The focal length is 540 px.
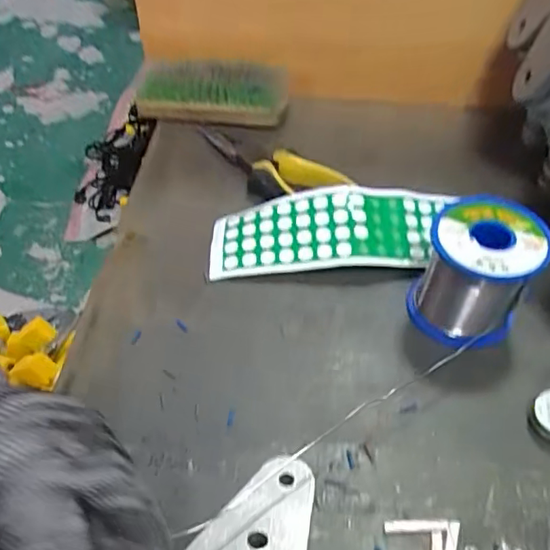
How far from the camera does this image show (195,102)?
505 mm

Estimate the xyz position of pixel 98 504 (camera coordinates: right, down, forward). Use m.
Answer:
(-0.053, 0.069, 0.152)

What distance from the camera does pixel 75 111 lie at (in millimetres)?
2173

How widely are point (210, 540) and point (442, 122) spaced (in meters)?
0.412

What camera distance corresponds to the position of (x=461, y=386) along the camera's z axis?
329mm

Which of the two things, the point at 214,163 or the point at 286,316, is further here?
the point at 214,163

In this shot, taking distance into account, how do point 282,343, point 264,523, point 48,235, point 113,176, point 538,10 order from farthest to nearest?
point 113,176
point 48,235
point 538,10
point 282,343
point 264,523

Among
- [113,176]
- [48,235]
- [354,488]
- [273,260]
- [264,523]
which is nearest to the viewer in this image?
[264,523]

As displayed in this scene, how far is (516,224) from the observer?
33.1cm

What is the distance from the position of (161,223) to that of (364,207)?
15.4cm

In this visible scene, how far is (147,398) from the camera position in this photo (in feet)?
1.029

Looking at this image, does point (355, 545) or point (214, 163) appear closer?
point (355, 545)

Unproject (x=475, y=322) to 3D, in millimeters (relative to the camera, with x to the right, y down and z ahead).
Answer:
(121, 32, 339)

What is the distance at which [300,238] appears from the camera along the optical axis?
1.271 ft

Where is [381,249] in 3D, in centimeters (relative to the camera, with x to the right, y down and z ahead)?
(7.1, -1.4, 38.6)

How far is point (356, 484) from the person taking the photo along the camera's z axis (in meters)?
0.278

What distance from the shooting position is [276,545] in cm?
23.8

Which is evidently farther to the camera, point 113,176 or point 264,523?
point 113,176

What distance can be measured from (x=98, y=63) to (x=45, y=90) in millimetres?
248

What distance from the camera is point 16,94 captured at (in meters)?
2.242

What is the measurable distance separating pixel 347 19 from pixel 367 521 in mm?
395

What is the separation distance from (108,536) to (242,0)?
0.466 meters

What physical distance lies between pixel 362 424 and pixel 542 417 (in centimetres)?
9.7
